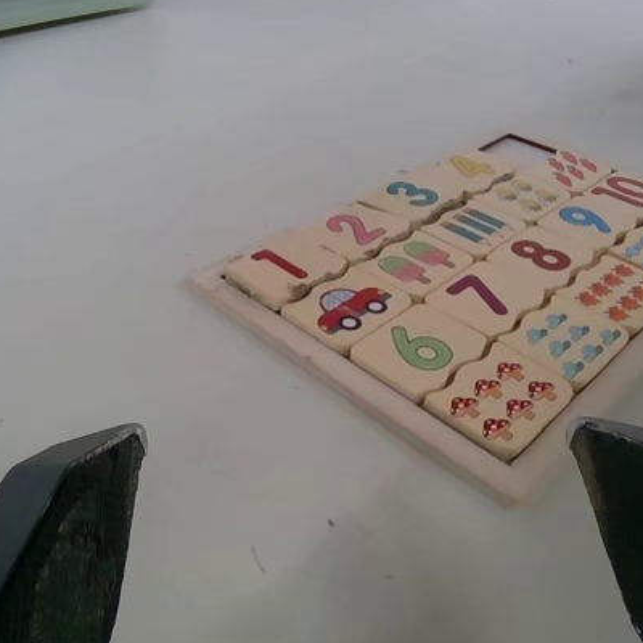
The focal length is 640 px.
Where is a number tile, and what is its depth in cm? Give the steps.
Location: (502, 401)
Opposite edges: (459, 369), (544, 427)
Size in the image = sqrt((544 - 459)^2 + (427 - 369)^2) = 103 px
Physical size: about 2.7 cm
Distance = focal length * physical size / size in the image = 640 * 2.7 / 103 = 16.8 cm
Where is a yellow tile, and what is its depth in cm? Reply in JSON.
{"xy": [616, 290], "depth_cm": 21.0}
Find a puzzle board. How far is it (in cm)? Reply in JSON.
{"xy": [487, 296], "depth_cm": 20.5}
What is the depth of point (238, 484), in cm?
15.1
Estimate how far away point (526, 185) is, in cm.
26.3
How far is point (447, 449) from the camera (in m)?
0.161
